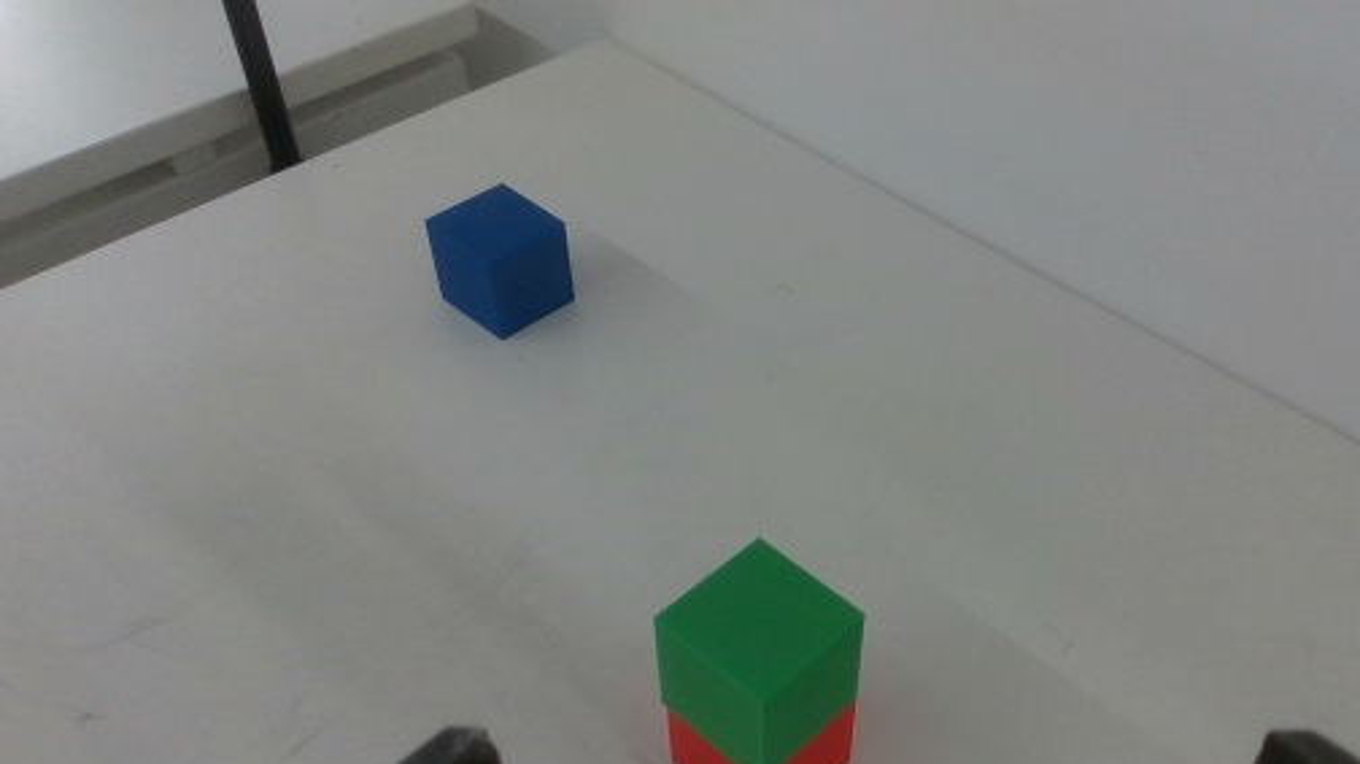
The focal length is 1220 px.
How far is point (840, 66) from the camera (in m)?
0.73
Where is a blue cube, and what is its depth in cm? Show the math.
Pixel: (500, 241)
Edges: (474, 199), (533, 323)
Span in the image = sqrt((533 - 474)^2 + (323 - 199)^2) = 137 px
Actual span ≈ 6.9 cm
Depth = focal length * actual span / span in the image = 1220 * 6.9 / 137 = 61.4 cm
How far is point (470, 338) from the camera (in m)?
0.64
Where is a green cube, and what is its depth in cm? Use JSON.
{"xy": [756, 635], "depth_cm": 40.4}
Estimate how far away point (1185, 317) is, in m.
0.66
